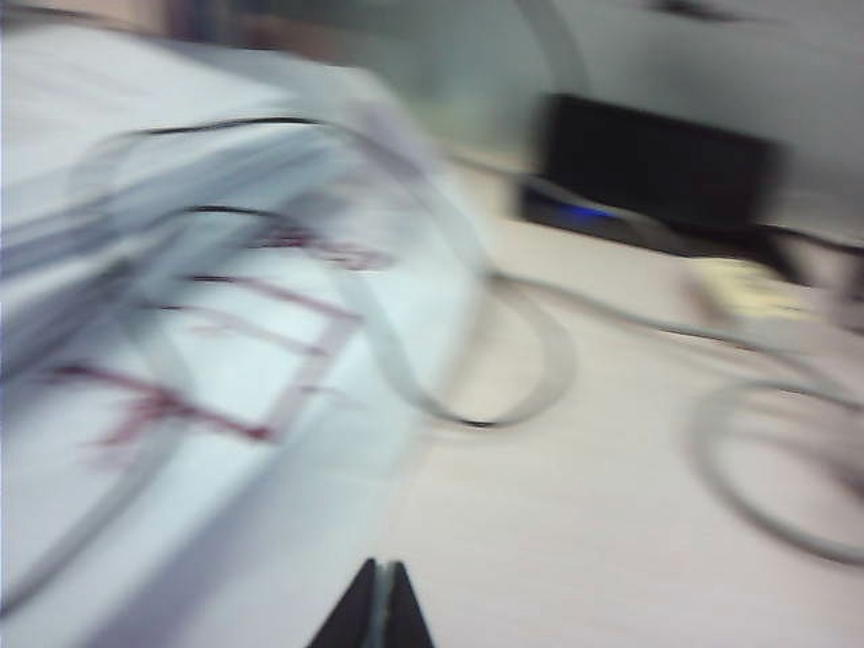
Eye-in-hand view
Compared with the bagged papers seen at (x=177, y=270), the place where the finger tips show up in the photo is lower.
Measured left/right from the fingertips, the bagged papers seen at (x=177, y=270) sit 12.4 cm to the left.
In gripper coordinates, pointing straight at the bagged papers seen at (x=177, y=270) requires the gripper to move down.
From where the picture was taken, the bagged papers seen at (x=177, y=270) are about 30.3 cm away.
